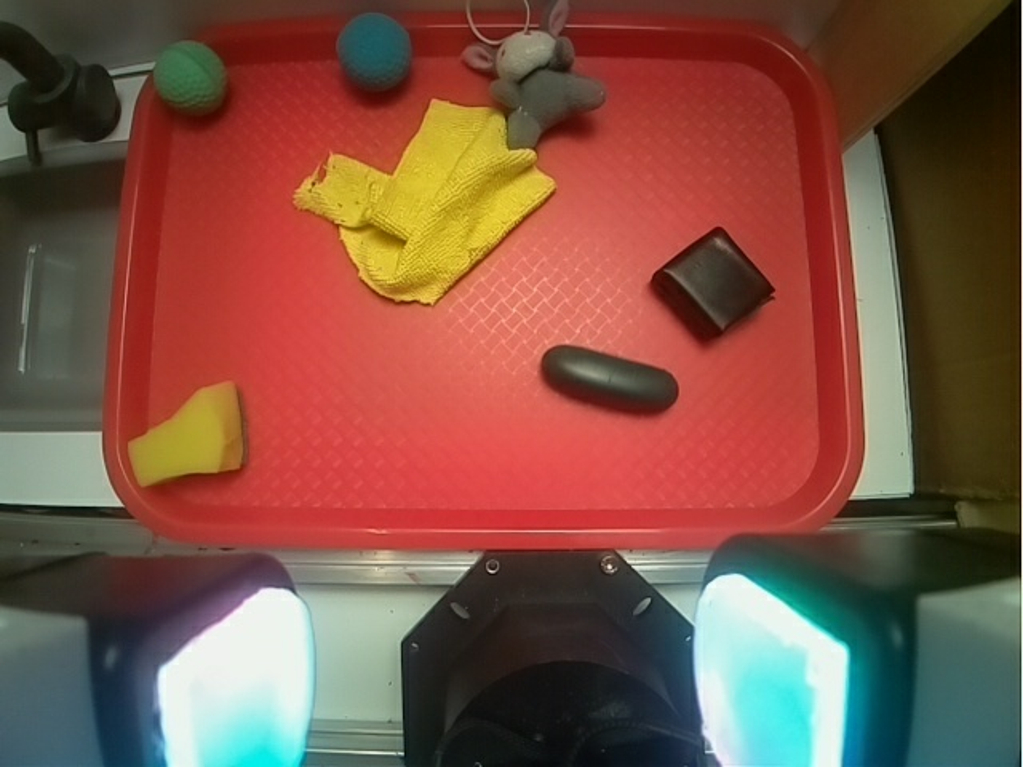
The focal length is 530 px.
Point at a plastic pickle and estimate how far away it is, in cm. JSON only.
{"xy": [609, 379], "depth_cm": 28.2}
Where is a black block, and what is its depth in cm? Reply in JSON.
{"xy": [713, 283], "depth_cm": 27.8}
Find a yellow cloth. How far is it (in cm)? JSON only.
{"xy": [429, 208], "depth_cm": 28.6}
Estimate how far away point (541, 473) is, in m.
0.295
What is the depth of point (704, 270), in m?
0.278
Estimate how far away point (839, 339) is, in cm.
28.5
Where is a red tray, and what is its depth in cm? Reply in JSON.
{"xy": [480, 496], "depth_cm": 29.5}
